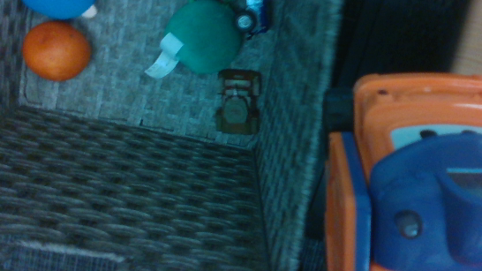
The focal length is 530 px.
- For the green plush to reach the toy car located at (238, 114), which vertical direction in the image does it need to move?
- Down
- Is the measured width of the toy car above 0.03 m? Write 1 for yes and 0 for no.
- 1
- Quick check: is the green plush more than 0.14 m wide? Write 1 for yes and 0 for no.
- 0
